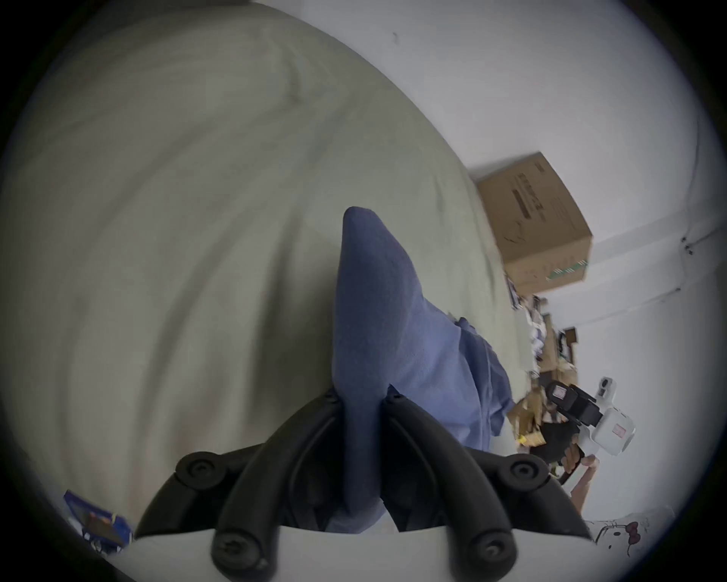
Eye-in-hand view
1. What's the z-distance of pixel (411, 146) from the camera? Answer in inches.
15.8 inches
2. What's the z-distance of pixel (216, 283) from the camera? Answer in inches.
4.0 inches
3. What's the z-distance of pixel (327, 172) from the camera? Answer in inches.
7.4 inches
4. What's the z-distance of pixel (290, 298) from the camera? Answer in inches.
5.2 inches
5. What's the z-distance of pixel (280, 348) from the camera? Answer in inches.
4.7 inches
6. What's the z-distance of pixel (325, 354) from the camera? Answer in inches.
5.6 inches
